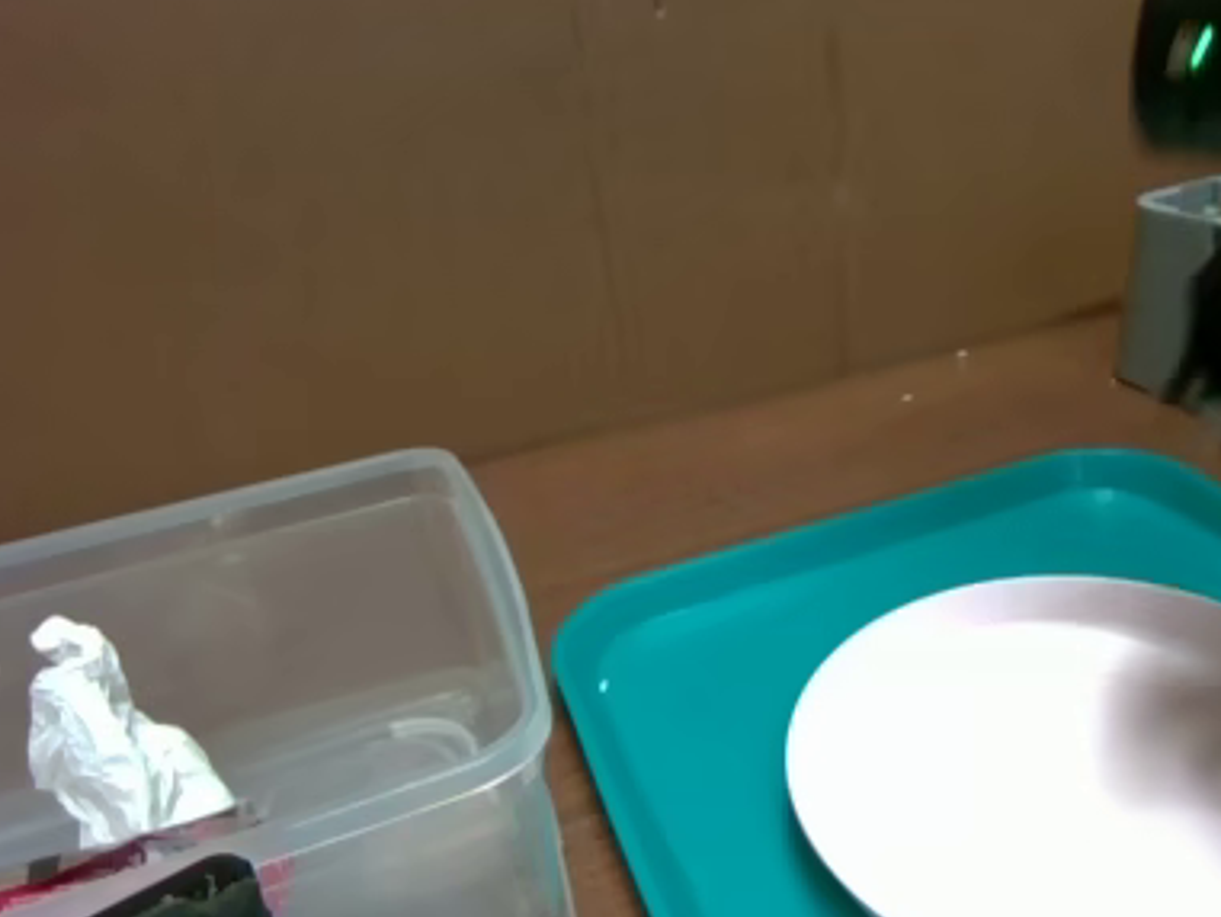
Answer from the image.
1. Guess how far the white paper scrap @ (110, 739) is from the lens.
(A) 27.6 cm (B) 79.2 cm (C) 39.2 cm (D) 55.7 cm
(A) 27.6 cm
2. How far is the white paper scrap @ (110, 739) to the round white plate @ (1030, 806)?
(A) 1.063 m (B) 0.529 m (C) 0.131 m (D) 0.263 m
(D) 0.263 m
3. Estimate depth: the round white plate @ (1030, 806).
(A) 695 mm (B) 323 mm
(B) 323 mm
